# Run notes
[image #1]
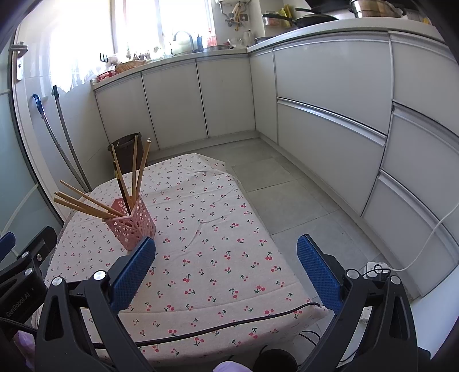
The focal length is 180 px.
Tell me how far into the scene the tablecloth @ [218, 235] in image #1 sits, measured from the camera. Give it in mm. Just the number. 363
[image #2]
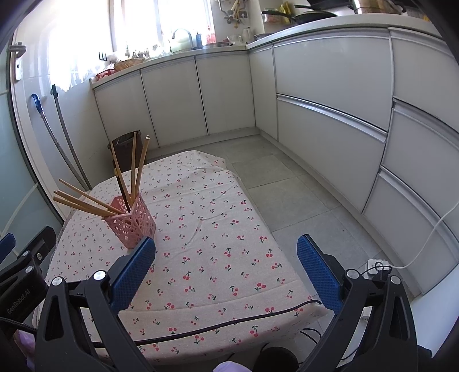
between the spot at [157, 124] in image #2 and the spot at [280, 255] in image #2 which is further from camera spot at [157, 124] in image #2
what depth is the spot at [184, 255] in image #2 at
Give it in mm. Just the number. 324
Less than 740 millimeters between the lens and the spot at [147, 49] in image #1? No
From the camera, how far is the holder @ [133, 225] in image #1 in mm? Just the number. 302
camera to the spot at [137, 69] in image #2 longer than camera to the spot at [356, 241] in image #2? Yes
